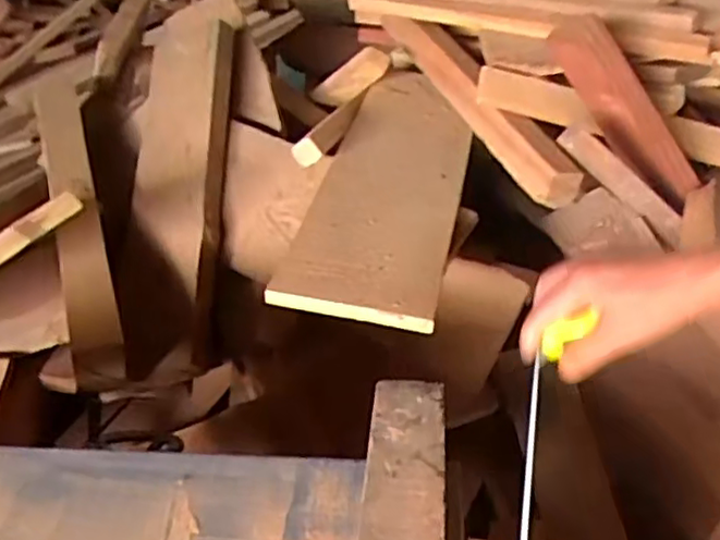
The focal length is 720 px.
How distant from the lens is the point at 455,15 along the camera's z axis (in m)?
1.625

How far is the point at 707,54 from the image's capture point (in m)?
1.330

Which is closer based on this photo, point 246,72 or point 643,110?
point 643,110

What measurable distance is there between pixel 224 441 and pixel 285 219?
402 millimetres

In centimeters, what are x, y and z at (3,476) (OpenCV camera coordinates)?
(-34.4, 19.9, 69.9)

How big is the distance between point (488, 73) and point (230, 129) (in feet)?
1.732

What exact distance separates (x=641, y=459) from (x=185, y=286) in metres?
0.830

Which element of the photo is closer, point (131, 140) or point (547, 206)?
point (547, 206)

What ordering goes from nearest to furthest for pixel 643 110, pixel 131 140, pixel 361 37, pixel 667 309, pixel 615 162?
pixel 667 309, pixel 615 162, pixel 643 110, pixel 131 140, pixel 361 37

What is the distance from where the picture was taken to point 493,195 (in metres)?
1.448

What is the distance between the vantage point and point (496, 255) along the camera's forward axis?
1.568 meters

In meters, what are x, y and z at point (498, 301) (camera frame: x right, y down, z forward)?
(0.219, 0.049, 1.147)

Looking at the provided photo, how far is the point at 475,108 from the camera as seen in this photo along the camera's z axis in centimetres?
138.0

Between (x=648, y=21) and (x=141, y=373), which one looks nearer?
(x=141, y=373)

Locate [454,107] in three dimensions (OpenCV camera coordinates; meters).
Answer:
(0.191, -0.329, 1.460)

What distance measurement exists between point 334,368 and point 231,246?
0.959 ft

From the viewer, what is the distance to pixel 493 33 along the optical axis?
154.5cm

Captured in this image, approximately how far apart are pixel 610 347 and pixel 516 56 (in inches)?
41.01

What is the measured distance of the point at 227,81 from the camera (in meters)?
1.514

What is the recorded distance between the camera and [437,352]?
1.163 m

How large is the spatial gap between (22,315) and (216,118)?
1.694ft

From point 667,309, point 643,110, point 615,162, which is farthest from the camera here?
point 643,110

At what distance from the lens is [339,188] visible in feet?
4.015
